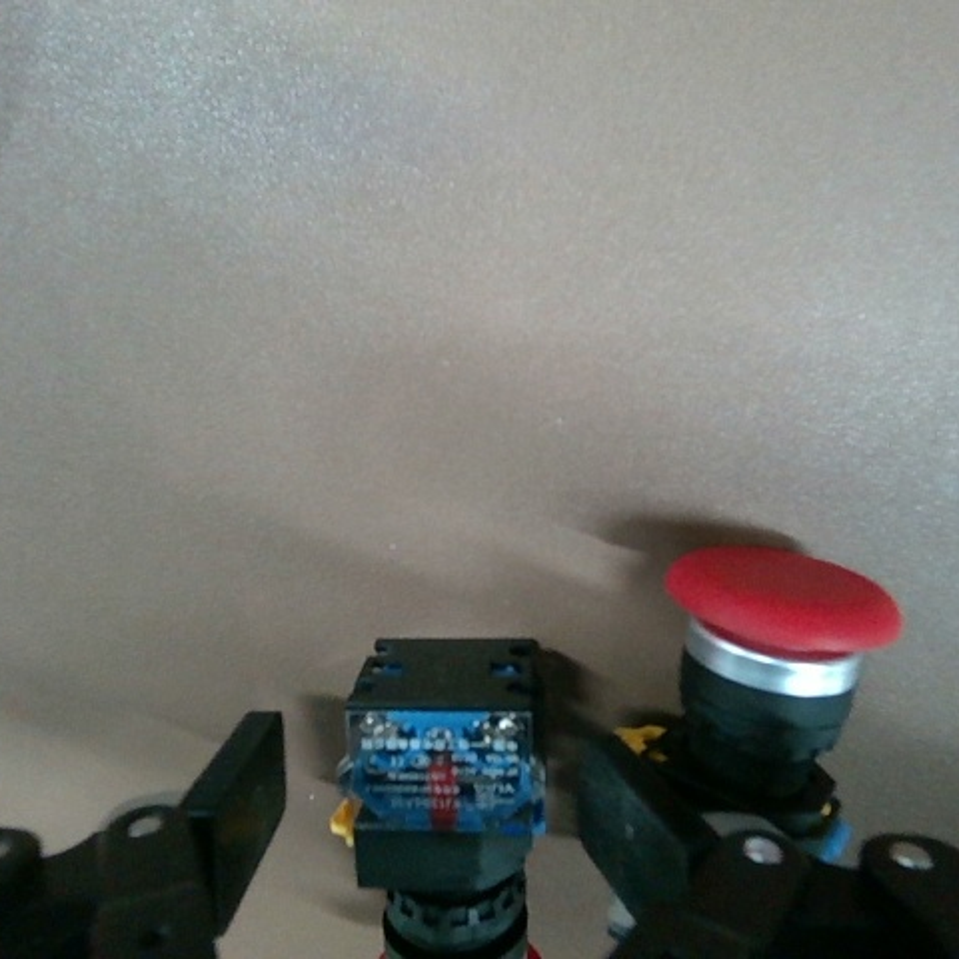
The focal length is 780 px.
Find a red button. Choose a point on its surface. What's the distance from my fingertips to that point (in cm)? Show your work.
Where the fingertips would meet: pixel (439, 781), depth ≈ 16.4 cm
Red button: pixel (786, 604), depth ≈ 12.8 cm
Forward = object depth - fingertip depth = 12.8 - 16.4 = -3.6 cm
Right of the fingertips ≈ 6.0 cm
Down from the fingertips ≈ -4.3 cm
Total distance = √(forward² + right² + down²) = √((-3.6)² + 6.0² + (-4.3)²) = 8.2 cm
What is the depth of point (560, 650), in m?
0.158
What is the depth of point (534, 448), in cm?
14.7
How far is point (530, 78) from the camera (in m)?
0.130
